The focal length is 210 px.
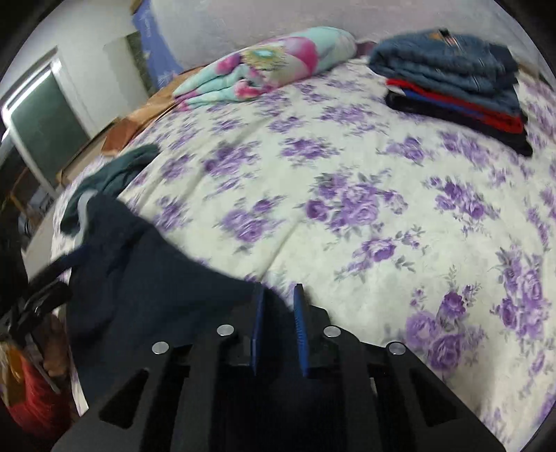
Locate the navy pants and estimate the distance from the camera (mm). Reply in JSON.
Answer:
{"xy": [145, 278], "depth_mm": 126}

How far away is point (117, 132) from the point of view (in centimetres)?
52.8

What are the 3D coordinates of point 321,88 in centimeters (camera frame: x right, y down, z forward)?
(7.8, -27.2, 31.9)

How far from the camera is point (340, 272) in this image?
0.120m

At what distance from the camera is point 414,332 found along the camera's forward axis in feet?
0.278

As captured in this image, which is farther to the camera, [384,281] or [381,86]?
[381,86]

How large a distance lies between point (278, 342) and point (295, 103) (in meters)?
0.331

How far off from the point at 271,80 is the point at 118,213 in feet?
1.080

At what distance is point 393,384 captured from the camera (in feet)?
0.165

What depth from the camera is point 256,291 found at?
0.359 ft

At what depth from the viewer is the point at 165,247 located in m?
0.148

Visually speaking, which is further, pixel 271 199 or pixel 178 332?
pixel 271 199

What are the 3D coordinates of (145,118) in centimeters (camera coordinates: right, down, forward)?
(-43.3, -38.7, 51.5)

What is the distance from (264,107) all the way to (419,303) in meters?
0.326

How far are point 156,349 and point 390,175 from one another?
189 millimetres

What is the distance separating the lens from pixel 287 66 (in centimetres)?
31.0

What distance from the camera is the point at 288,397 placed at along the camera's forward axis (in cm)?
7.8
